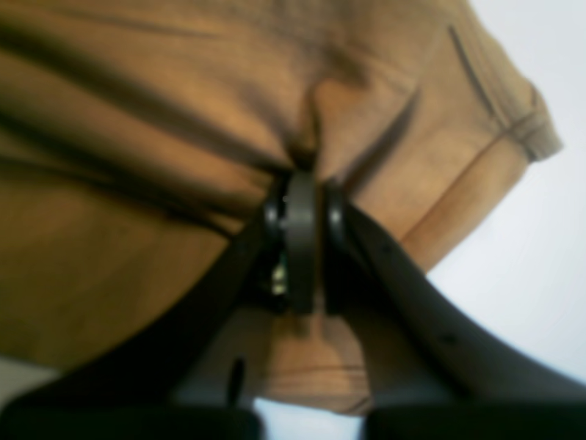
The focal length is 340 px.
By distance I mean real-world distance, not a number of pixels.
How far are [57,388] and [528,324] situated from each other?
198mm

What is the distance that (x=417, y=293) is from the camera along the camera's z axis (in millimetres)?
65

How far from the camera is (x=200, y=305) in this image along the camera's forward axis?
0.212 feet

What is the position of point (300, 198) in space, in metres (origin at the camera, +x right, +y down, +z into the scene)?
(0.002, -0.006, 0.095)

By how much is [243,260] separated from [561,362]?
0.696ft

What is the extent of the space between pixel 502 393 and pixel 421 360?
0.014m

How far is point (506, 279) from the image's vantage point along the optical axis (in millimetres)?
154

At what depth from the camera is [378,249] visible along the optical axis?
79 mm

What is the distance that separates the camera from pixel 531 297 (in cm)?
16.3

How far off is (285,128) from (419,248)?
67 mm

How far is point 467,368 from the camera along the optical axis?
0.049 meters

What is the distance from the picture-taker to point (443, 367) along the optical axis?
0.165 ft

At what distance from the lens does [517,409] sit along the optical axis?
36 mm

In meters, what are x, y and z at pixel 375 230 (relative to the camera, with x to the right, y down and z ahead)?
(0.022, 0.003, 0.087)
